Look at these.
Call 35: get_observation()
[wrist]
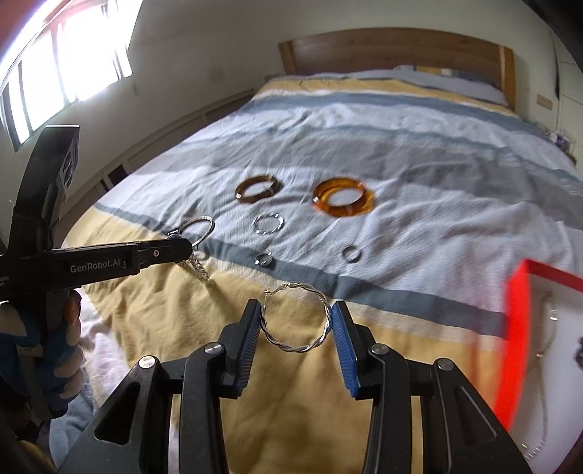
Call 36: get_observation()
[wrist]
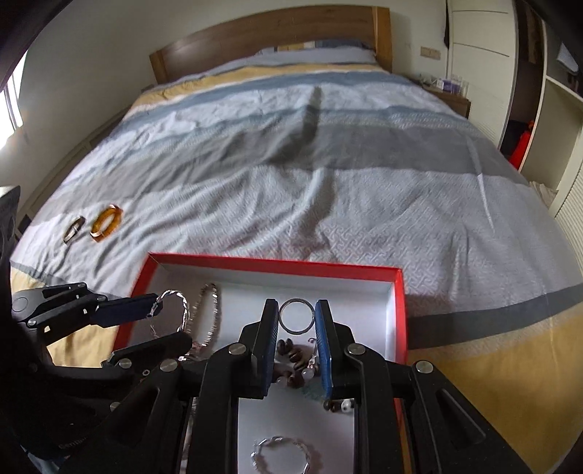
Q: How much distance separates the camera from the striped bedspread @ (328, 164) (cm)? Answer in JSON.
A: {"estimate_cm": 26.2}
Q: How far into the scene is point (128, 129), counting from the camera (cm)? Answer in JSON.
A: {"estimate_cm": 78.8}
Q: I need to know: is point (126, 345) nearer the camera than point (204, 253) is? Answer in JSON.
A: {"estimate": true}
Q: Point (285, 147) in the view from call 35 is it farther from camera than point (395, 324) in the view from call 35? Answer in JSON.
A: {"estimate": true}
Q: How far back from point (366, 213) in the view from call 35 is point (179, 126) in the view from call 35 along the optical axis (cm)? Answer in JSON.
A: {"estimate_cm": 107.3}
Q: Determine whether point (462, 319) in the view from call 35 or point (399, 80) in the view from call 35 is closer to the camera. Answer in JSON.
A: {"estimate": "point (462, 319) in the view from call 35"}
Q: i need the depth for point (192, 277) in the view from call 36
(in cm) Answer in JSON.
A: {"estimate_cm": 18.6}
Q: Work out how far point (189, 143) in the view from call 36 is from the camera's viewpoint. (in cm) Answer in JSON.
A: {"estimate_cm": 40.1}
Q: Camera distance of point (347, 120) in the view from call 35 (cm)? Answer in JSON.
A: {"estimate_cm": 54.2}
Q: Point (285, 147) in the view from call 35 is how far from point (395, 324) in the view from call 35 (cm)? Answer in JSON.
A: {"estimate_cm": 42.2}
